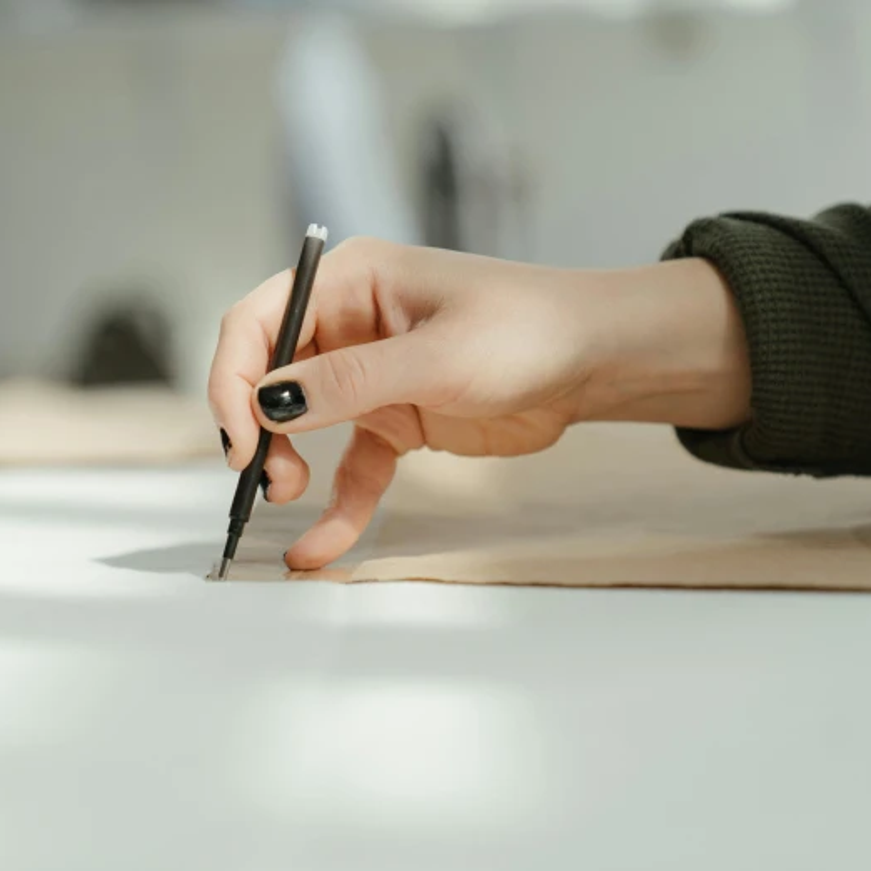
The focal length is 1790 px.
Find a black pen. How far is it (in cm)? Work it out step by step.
Location: (277, 361)
Edge pixels: (224, 578), (317, 227)
Size in pixels = √((317 - 224)² + (578 - 227)²) = 363 px
Physical size ≈ 12.0 cm
Distance from the camera = focal length × physical size / size in pixels = 1790 × 12.0 / 363 = 59.2 cm
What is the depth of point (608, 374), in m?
0.633
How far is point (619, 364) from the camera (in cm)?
62.8
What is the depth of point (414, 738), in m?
0.449
